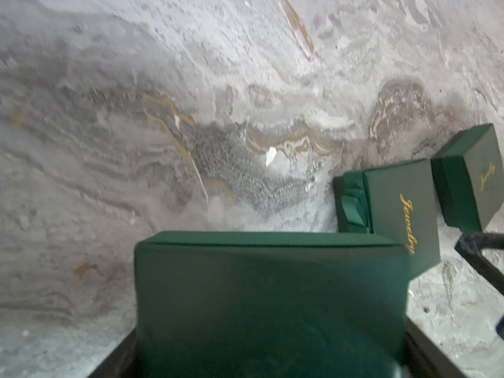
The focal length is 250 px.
In the gripper's forward direction, the gap from the tips to the green box located at (383, 198) measures 8.7 cm.
Relative to where the jaws point in the wrist view, the marble is 6.5 cm up.
Aligning the TCP with the marble requires a shift to the left.
The lateral move that lines the hand up with the green box located at (383, 198) is 7.5 cm to the right.
